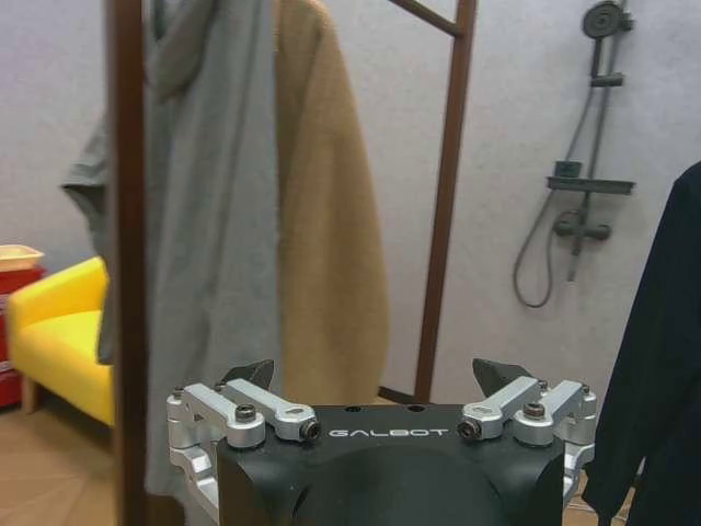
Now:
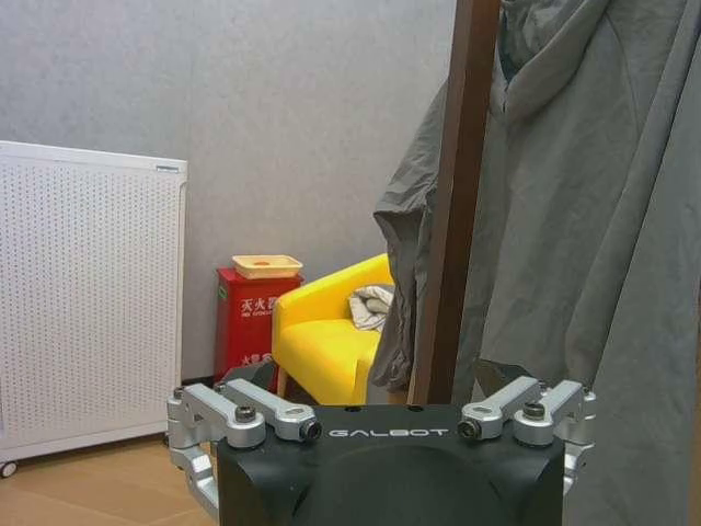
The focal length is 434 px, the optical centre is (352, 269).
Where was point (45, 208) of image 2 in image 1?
out of view
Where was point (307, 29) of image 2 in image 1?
hidden
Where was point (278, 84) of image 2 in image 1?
hidden
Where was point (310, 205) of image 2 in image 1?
hidden
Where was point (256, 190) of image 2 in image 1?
hidden
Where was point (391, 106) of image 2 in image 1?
hidden
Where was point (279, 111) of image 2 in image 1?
hidden
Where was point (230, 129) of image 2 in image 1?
hidden
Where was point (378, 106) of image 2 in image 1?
hidden
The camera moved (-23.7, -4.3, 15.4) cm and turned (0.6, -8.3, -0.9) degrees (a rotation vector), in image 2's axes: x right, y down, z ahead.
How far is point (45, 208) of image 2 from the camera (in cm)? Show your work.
Match in image 1: out of view, so can't triangulate
Depth ≈ 132.4 cm
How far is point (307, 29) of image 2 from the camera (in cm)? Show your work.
Match in image 1: hidden, so can't triangulate
Depth ≈ 195.9 cm
